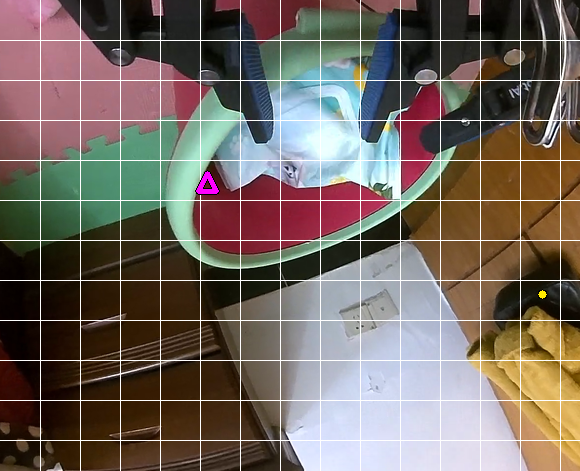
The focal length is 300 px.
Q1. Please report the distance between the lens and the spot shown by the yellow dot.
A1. 42.8cm

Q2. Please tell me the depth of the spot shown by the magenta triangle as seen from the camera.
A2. 28.0cm

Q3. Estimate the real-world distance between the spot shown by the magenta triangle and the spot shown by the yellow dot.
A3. 61.1cm

